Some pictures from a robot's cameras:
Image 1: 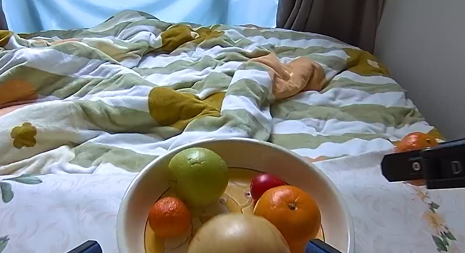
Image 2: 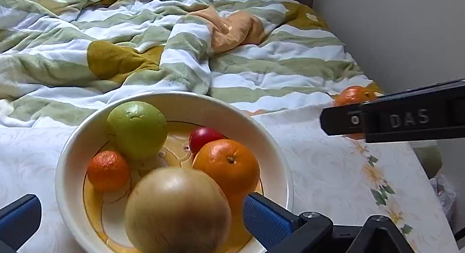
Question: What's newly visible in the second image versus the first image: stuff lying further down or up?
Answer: Down

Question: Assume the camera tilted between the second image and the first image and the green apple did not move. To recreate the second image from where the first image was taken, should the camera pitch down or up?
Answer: Down

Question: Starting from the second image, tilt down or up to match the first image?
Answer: Up

